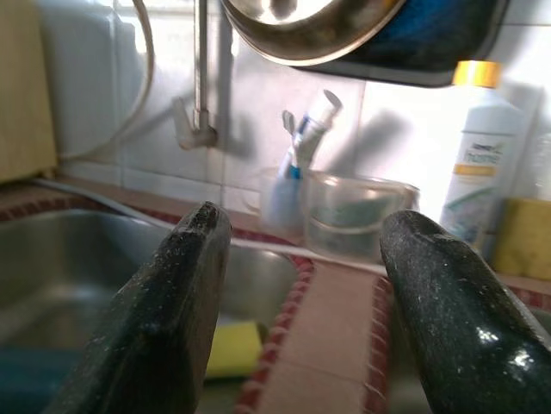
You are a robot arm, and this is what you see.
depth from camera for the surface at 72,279 It's 52 cm away.
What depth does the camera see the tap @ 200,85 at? I'd say 49 cm.
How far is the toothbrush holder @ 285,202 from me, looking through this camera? I'd say 45 cm.
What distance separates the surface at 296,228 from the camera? Estimated at 46 cm.
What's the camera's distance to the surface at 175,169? I'd say 57 cm.
